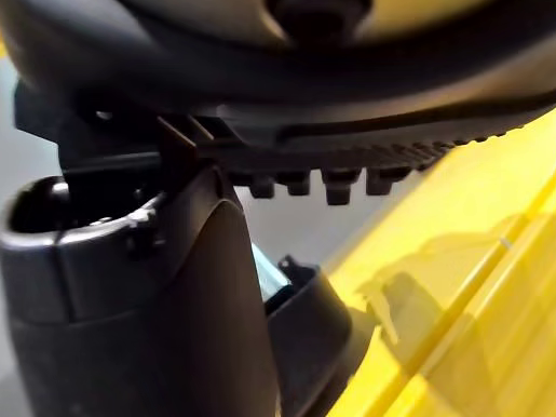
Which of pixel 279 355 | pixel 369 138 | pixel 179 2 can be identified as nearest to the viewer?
pixel 179 2

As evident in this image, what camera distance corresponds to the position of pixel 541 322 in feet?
0.351

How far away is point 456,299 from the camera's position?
0.358 feet

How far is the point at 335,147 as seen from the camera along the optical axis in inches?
2.74

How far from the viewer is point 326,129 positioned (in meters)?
0.064

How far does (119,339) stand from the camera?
0.160ft

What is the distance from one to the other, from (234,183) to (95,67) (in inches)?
1.80

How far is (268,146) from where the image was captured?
6.9cm

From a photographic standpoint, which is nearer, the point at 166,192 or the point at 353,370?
the point at 166,192

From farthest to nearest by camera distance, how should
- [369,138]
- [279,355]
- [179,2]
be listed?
[279,355], [369,138], [179,2]

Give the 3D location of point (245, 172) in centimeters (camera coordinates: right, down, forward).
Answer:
(-0.8, -0.9, 8.5)

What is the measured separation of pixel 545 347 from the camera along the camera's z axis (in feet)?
0.350

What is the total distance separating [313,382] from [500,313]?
0.066 metres

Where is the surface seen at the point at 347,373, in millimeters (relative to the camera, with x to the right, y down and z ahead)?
(25, 59, 114)

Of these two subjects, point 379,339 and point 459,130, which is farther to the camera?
point 379,339

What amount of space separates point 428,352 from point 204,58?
0.359 ft

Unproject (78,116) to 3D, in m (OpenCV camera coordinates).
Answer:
(-0.037, -0.017, 0.062)

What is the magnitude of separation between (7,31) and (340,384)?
126 mm

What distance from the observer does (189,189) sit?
58 mm

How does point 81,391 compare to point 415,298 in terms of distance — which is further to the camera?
point 415,298

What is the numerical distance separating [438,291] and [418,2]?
0.103 meters

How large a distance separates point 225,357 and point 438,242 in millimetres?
115

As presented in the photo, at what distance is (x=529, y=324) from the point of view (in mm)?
106
